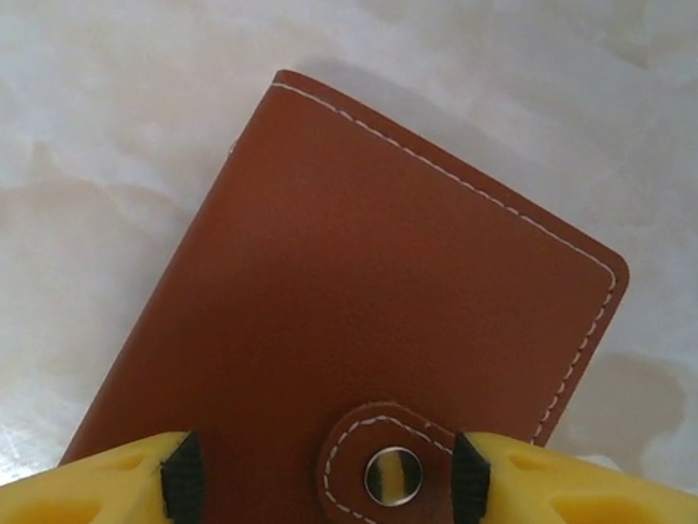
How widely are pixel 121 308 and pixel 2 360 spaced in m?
0.023

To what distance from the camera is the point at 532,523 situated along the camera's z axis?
0.213ft

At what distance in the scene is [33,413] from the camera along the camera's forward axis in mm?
106

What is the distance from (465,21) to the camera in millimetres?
118

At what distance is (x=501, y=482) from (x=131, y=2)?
10.3 cm

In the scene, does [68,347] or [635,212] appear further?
[635,212]

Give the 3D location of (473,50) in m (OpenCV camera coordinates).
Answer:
(0.026, -0.044, 0.119)

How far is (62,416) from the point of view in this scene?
4.21 inches

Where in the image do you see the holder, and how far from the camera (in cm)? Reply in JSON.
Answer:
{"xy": [369, 279], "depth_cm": 9.8}

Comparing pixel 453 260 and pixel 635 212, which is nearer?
pixel 453 260

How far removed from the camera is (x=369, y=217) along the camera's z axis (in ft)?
0.320

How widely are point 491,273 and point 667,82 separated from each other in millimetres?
67

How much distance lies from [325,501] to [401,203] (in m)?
0.051

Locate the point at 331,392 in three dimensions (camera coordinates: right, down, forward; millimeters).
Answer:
(-3, 22, 97)

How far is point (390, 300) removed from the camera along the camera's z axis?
98 mm

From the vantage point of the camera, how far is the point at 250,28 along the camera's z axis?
11.0cm

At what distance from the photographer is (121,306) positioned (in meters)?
0.108
